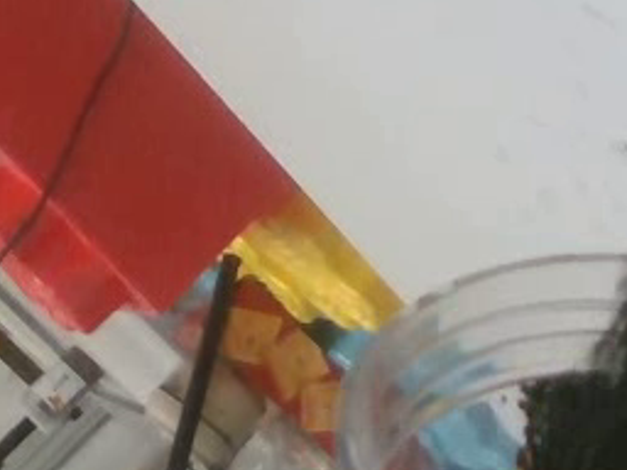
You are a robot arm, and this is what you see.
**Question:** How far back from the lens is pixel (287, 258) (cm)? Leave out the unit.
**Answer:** 105

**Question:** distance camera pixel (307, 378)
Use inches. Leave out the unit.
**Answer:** 46

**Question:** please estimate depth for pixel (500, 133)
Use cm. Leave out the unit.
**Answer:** 50

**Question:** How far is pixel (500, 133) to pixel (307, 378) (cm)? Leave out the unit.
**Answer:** 68

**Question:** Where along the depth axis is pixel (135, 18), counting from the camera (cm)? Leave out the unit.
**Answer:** 92

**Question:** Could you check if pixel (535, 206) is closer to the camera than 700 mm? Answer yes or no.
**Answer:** Yes.

